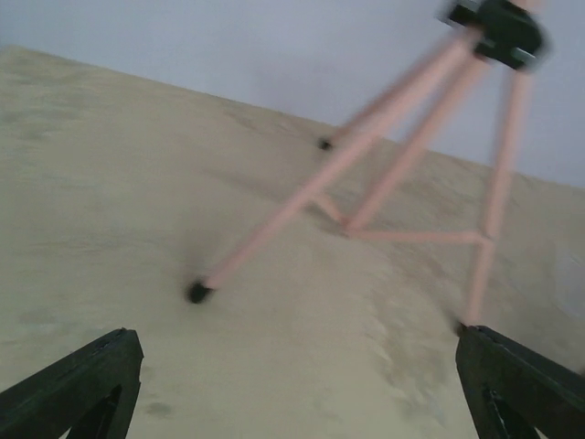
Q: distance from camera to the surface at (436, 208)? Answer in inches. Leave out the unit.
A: 22
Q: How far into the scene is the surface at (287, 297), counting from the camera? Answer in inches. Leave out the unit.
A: 15
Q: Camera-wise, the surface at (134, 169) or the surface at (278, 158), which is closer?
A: surface at (134, 169)
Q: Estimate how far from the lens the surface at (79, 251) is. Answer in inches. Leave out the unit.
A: 13
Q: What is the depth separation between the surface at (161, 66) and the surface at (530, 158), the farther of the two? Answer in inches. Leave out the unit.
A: 7
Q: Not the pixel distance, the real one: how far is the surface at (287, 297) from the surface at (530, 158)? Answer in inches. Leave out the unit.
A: 23
